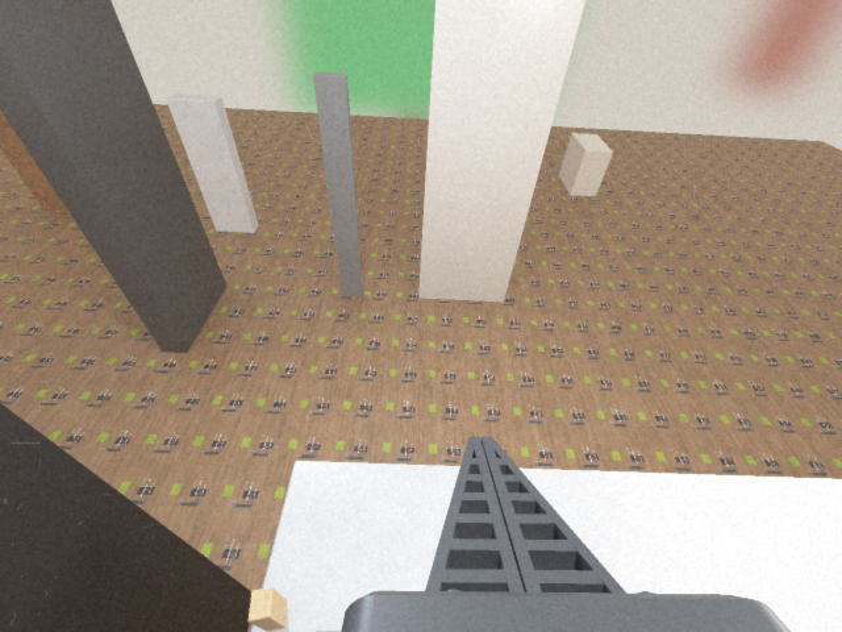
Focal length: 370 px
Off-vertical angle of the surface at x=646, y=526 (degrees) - 90°
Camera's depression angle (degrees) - 44°
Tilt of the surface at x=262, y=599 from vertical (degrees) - 90°
